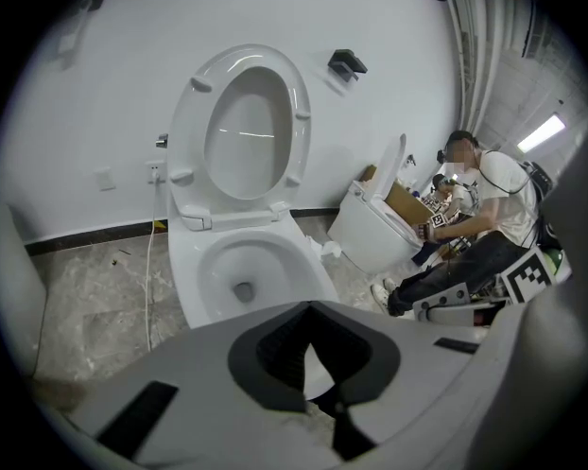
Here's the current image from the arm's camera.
**How far away does the spot at pixel x=303, y=228 sit from the point where this was shot, in cm?**
114.9

**The spot at pixel x=356, y=197 vs the spot at pixel x=266, y=227: how much deeper into the scene is the first, in cm?**
47.5

**Compute the depth of the spot at pixel x=302, y=116 in camera coordinates. I need it in cm.**
30.9

**How far does the camera sit from the spot at pixel x=399, y=278, in cm?**
111.5

**Depth check: which is nearer the camera, the spot at pixel x=218, y=149 or the spot at pixel x=319, y=162?**
spot at pixel x=218, y=149

**what is distance between the spot at pixel x=218, y=149 and the spot at pixel x=266, y=227
I need it in cm.**
24.9

